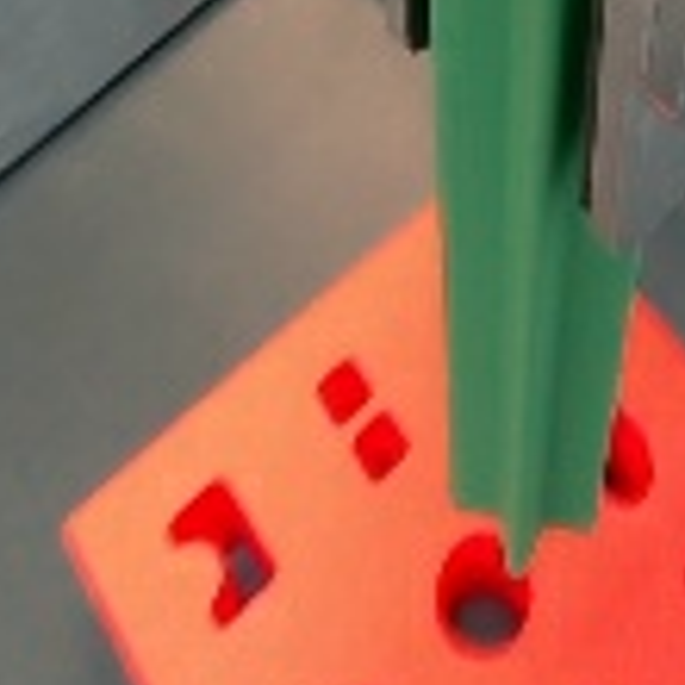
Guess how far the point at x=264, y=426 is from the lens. 0.407 m.
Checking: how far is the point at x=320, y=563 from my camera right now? 0.381 m.
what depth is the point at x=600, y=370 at 0.184 m.
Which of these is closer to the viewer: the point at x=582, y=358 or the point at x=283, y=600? The point at x=582, y=358.
